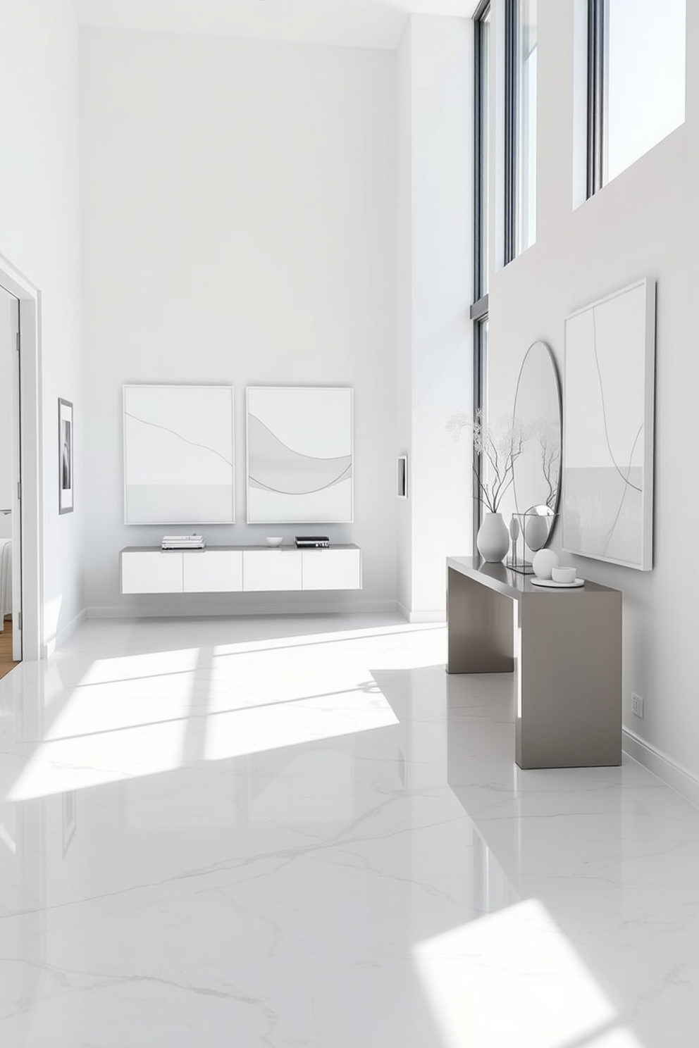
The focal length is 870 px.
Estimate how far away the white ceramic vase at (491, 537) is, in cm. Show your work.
Edge pixels: (493, 512), (493, 563)
Real size: about 29.8 cm
Apparent size = 563 - 512 = 51 px
Distance = focal length * real size / apparent size = 870 * 29.8 / 51 = 508.4 cm
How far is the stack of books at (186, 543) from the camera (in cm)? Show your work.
Edge pixels: (161, 543), (205, 542)
Real size: about 37.0 cm
Apparent size = sqrt((205 - 161)^2 + (543 - 542)^2) = 44 px
Distance = focal length * real size / apparent size = 870 * 37.0 / 44 = 731.6 cm
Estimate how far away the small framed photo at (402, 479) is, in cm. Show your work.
Edge pixels: (402, 455), (402, 498)
Real size: about 38.2 cm
Apparent size = 498 - 455 = 43 px
Distance = focal length * real size / apparent size = 870 * 38.2 / 43 = 772.9 cm
